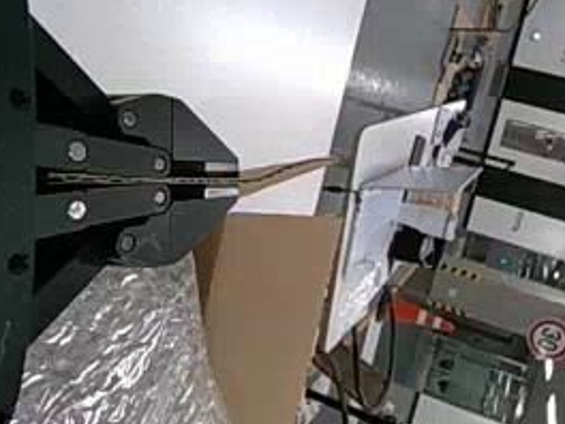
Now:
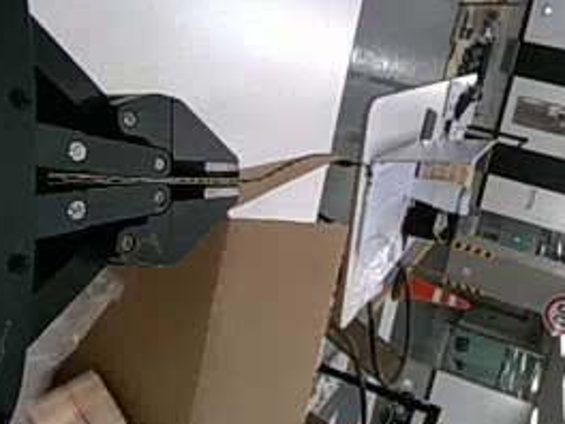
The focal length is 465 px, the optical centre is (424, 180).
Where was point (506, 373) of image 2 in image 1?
[490, 397]
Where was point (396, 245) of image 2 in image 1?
[382, 269]
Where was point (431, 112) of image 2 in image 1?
[420, 138]
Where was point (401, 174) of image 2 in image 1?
[389, 200]
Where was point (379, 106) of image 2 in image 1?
[369, 133]
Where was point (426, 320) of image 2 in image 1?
[410, 342]
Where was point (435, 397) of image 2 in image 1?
[418, 421]
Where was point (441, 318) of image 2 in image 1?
[426, 340]
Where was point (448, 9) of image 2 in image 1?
[439, 34]
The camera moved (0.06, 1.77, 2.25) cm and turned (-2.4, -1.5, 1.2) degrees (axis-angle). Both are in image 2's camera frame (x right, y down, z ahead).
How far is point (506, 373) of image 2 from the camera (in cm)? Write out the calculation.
Same point in image 1: (490, 397)
Lens distortion: small
Corrected for the turn = (490, 397) rotated by (2.4, 1.5, -1.2) degrees = (505, 373)
Disparity in x = 505 − 506 = -1 px, too small to triangulate
Depth by eye ≈ 1179.7 cm
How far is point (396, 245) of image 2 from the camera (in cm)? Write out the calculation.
Same point in image 1: (382, 269)
Lens distortion: small
Corrected for the turn = (382, 269) rotated by (2.4, 1.5, -1.2) degrees = (396, 250)
Disparity in y = 250 − 245 = 5 px, too small to triangulate
Depth by eye ≈ 143.7 cm
